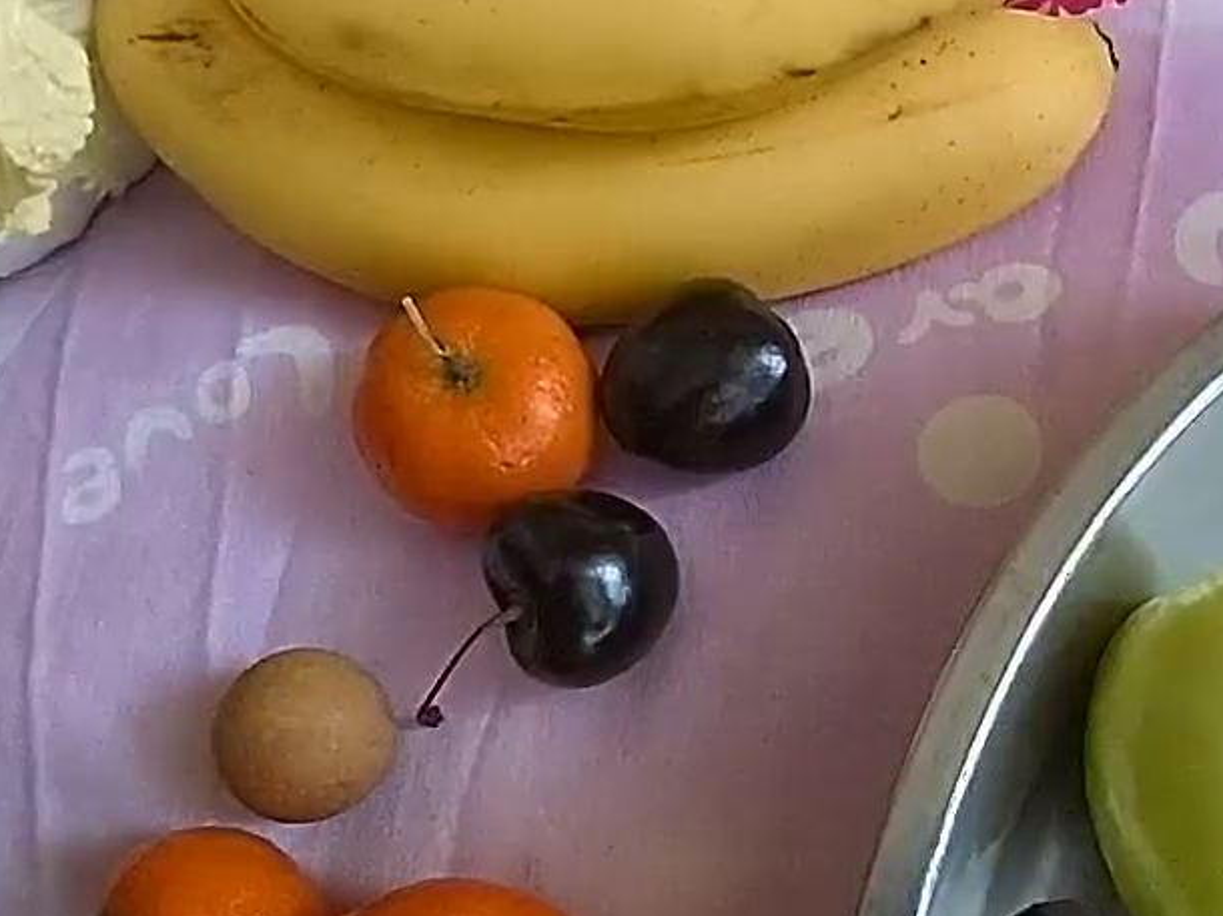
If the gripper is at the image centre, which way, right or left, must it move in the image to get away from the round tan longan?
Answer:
right
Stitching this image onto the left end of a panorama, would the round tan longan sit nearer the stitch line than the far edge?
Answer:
no
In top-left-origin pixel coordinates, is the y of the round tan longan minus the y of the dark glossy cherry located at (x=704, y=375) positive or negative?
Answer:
positive
